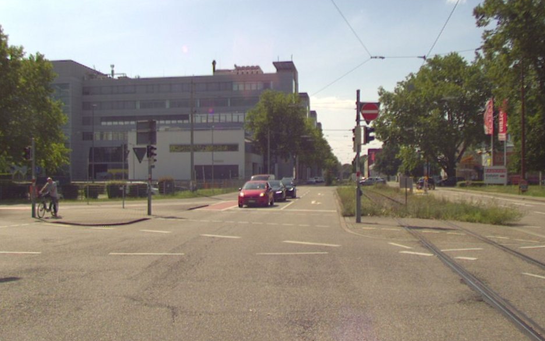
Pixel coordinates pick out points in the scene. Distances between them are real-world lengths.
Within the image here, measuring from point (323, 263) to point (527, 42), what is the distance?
2123 inches

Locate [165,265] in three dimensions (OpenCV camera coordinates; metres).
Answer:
(-1.88, 1.61, 10.03)

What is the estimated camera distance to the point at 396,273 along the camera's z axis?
30.4 feet

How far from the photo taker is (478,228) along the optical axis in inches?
702

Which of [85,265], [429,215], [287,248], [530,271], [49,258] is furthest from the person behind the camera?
[429,215]

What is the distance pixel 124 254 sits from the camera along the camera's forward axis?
11716 millimetres

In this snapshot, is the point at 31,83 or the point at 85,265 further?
the point at 31,83

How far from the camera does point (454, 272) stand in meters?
9.44

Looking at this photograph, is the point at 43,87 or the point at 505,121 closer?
the point at 43,87

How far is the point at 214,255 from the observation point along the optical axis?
11.6 meters

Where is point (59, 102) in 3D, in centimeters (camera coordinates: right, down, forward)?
(-2093, -645, 5559)

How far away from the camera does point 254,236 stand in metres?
15.8

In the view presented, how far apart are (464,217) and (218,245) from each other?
1056 centimetres

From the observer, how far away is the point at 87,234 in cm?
1759

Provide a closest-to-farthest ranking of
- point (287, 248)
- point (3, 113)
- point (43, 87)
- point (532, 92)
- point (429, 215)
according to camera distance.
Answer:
point (287, 248), point (429, 215), point (3, 113), point (43, 87), point (532, 92)

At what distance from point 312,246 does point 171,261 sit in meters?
3.52

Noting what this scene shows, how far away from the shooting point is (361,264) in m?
10.1

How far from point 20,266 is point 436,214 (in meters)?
15.0

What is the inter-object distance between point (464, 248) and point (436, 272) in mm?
3330

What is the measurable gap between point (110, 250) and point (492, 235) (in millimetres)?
9690

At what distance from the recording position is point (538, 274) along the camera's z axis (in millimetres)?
9180

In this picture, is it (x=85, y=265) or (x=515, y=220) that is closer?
(x=85, y=265)

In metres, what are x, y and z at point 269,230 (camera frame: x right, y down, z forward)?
(-0.11, 1.78, 17.64)
